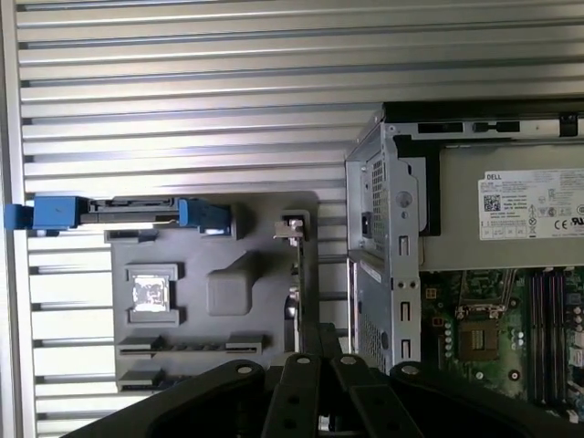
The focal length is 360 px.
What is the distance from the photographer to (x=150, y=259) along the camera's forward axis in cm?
37.3

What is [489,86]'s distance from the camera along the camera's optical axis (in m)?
0.37

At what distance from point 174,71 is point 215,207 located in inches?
7.14

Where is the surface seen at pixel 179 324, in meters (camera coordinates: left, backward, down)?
(0.116, -0.368, 0.104)

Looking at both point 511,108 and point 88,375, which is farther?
point 88,375

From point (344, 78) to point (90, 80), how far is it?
26.9 centimetres

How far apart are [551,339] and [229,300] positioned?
33.3 centimetres

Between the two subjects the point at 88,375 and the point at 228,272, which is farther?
the point at 88,375

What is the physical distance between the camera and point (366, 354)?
287 mm

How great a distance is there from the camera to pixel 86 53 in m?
0.38

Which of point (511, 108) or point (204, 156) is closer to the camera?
point (511, 108)

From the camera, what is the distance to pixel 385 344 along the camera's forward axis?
22.4 cm

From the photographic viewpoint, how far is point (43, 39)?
0.38m

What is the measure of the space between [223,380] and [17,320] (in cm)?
40.6

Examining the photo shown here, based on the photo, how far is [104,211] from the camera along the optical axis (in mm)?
228

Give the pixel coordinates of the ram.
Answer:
[300, 275]

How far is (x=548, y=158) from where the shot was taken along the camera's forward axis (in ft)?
0.72

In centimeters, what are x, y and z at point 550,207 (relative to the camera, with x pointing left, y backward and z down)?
(-16.0, -22.1, -1.0)
